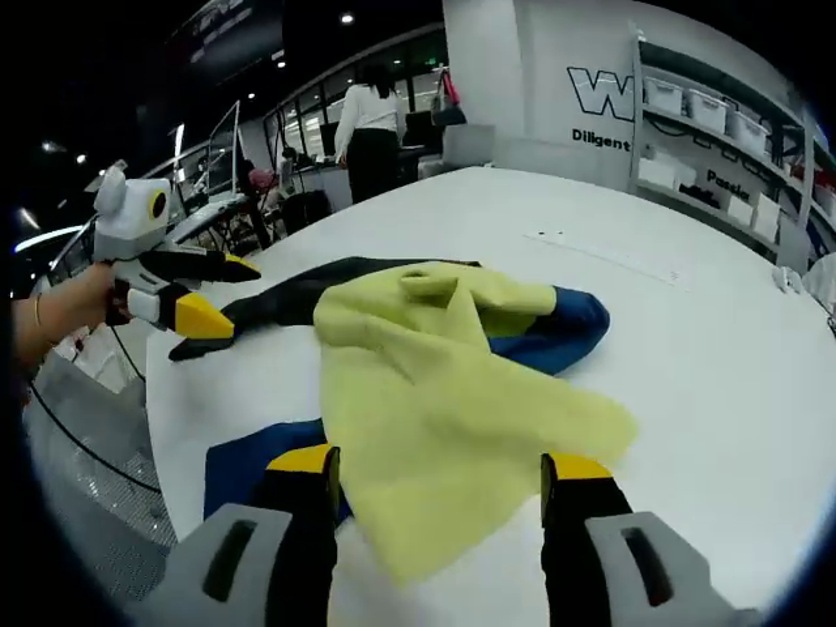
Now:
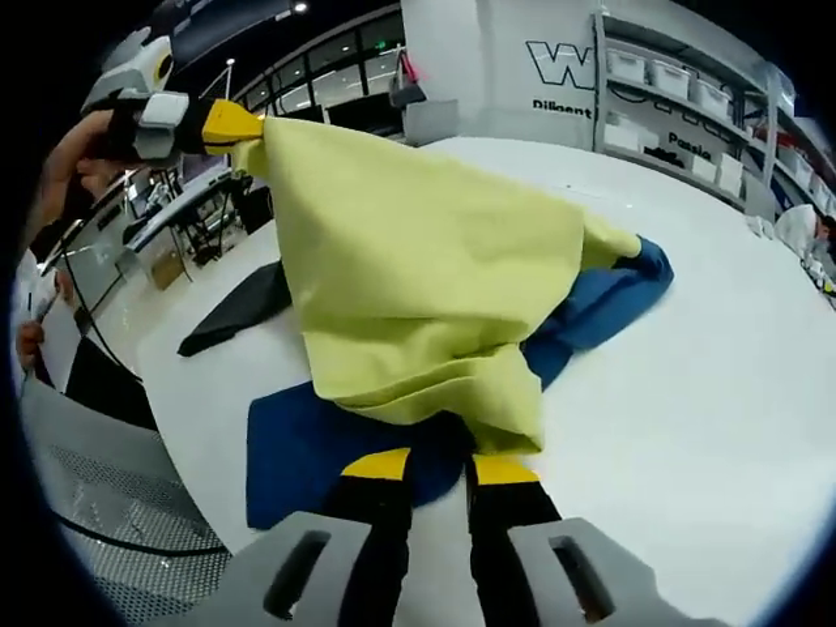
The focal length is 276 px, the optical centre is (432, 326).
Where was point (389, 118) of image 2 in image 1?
[432, 135]
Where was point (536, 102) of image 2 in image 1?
[575, 132]
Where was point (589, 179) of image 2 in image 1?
[579, 223]
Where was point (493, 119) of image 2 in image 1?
[531, 147]
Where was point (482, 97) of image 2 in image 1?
[521, 124]
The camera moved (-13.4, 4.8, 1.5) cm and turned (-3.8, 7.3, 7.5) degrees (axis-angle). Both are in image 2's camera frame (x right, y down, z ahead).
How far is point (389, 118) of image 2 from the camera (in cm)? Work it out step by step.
Match in image 1: (432, 135)
Lens distortion: too large to triangulate
Depth ≈ 206.4 cm
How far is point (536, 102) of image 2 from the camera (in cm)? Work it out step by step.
Match in image 1: (575, 132)
Lens distortion: too large to triangulate
Depth ≈ 169.7 cm
